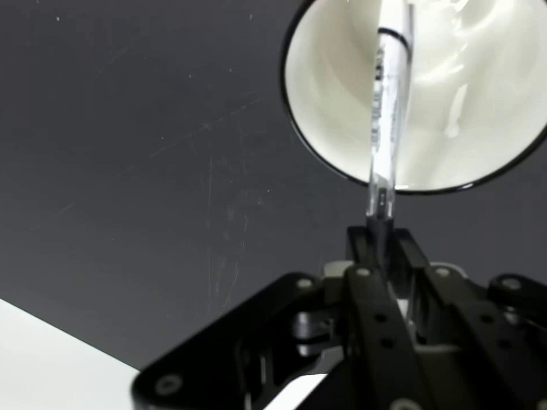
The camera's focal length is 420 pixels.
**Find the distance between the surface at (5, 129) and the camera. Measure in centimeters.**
36.5 cm

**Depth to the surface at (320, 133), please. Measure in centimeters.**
17.4 cm

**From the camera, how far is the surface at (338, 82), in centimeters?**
15.7 cm

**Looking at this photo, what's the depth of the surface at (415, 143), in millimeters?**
157 mm

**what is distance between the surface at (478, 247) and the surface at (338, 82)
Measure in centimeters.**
22.7 cm

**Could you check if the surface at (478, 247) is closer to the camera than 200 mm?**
No

